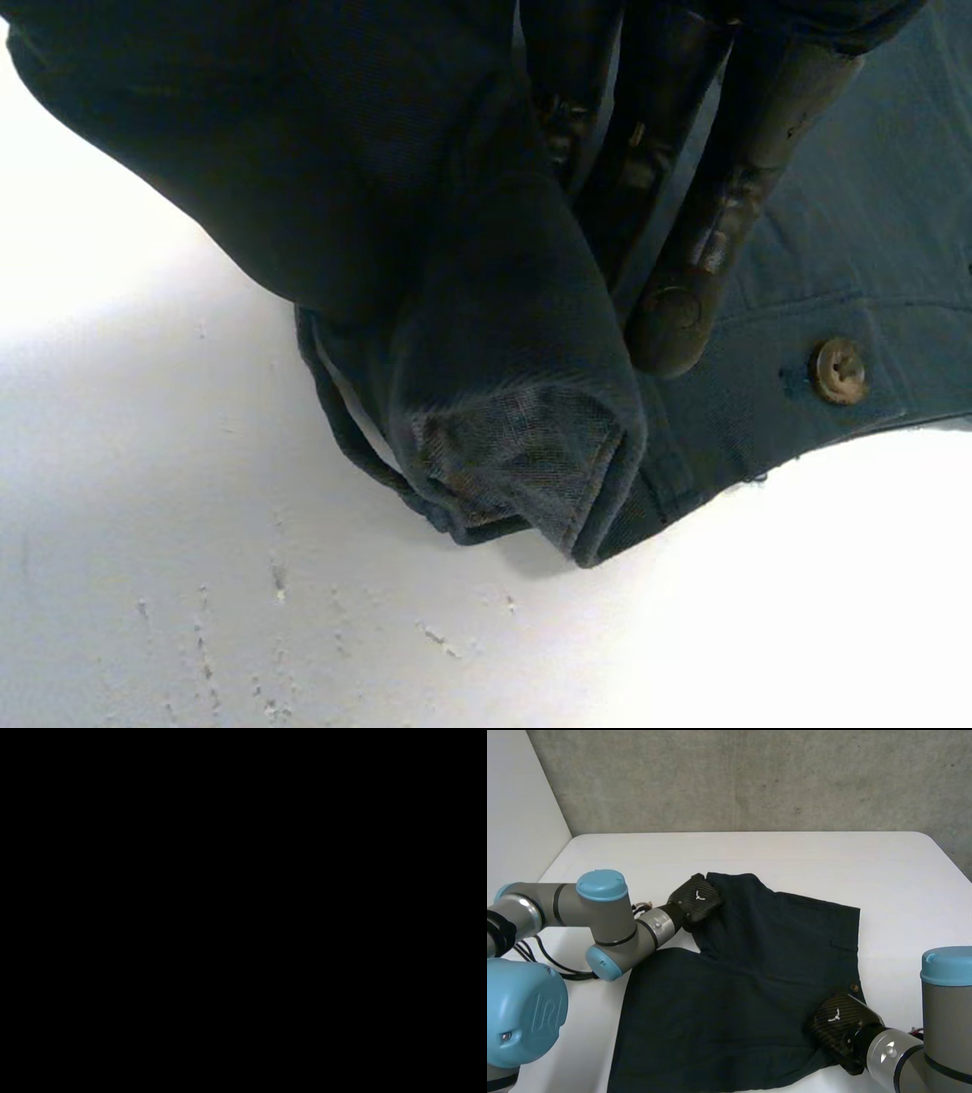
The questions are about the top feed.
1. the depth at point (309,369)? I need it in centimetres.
12.1 centimeters
